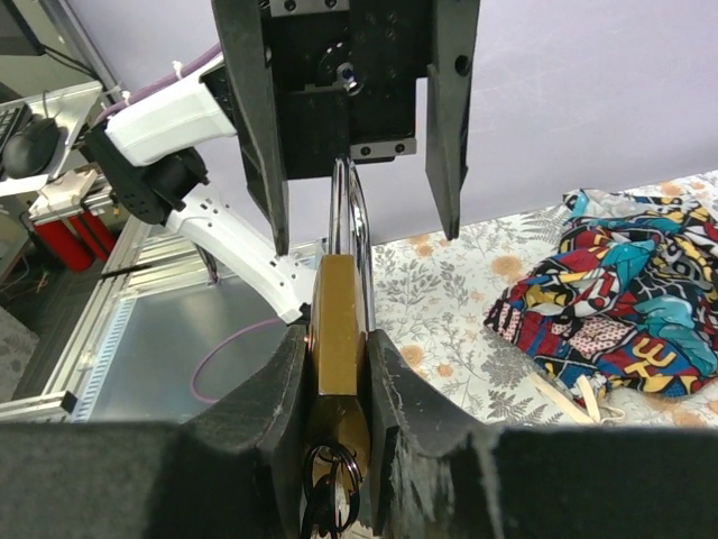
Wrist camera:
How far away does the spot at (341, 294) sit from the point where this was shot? 126 millimeters
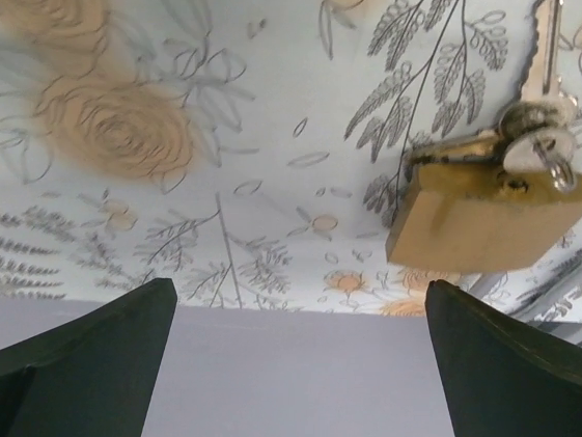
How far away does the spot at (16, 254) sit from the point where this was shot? 193 millimeters
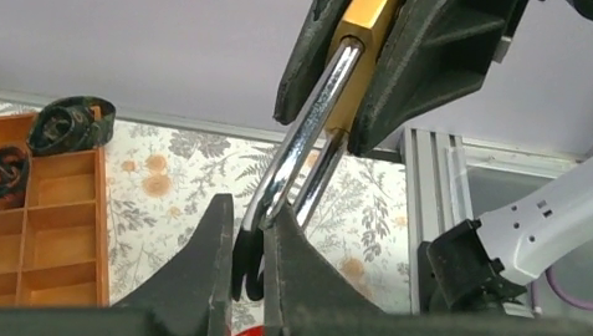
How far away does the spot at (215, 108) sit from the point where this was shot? 857 millimeters
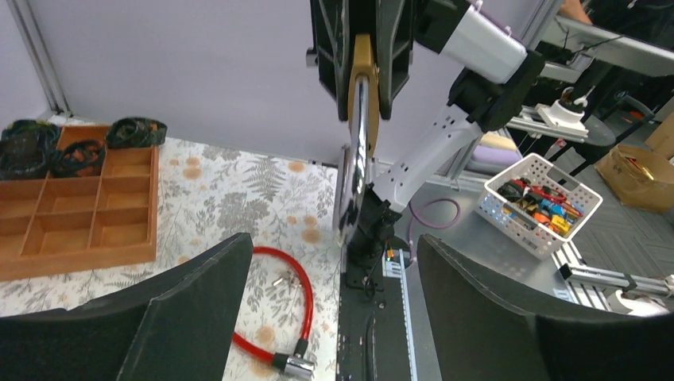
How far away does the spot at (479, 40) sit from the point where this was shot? 396 millimeters
